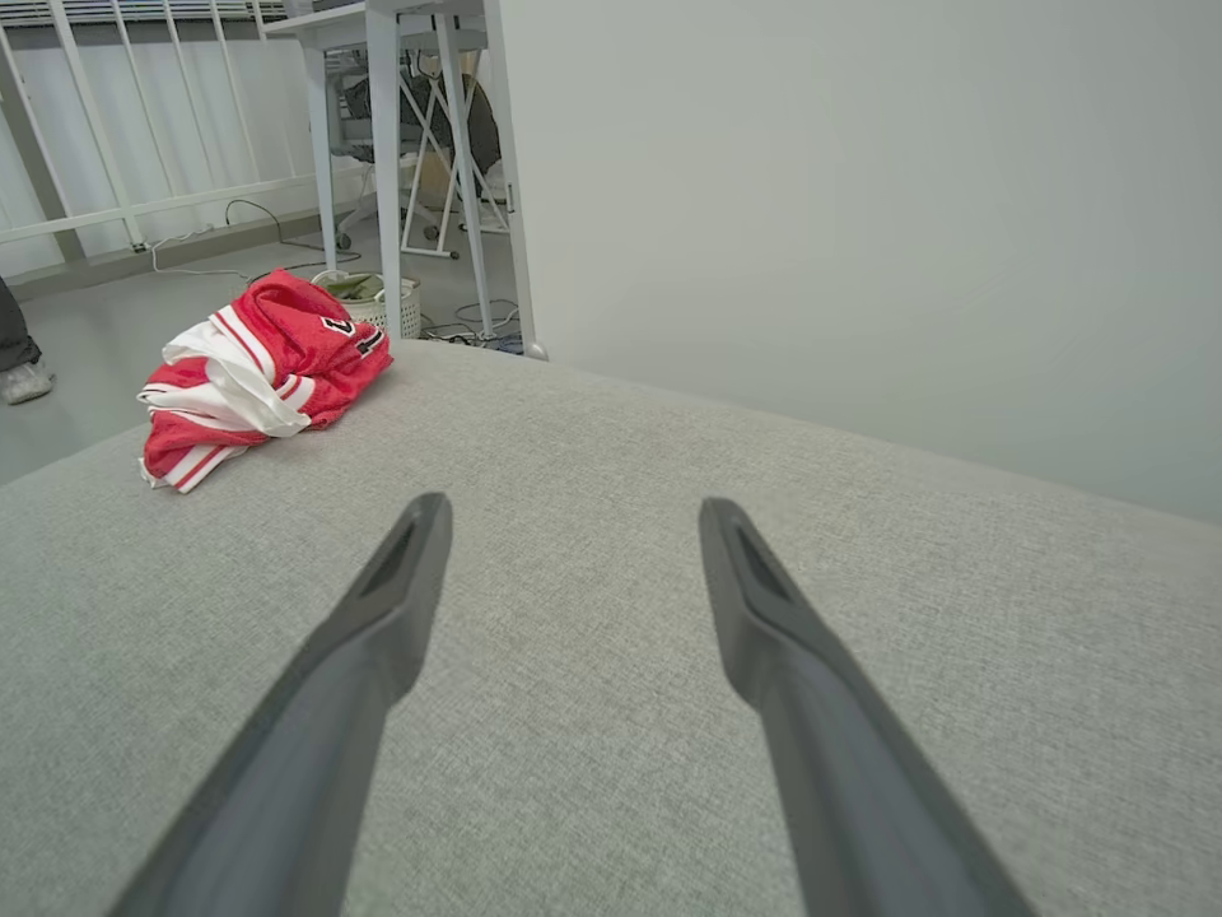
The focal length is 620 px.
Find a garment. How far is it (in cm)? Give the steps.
Pixel: (284, 322)
Opposite edges: (142, 456), (348, 315)
Size in pixels = sqrt((348 - 142)^2 + (456 - 315)^2) = 250 px
Physical size ≈ 16.8 cm
Distance from the camera = focal length * physical size / size in pixels = 620 * 16.8 / 250 = 41.7 cm
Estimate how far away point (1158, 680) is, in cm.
21.2
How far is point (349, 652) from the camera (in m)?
0.07
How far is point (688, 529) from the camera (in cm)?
30.5
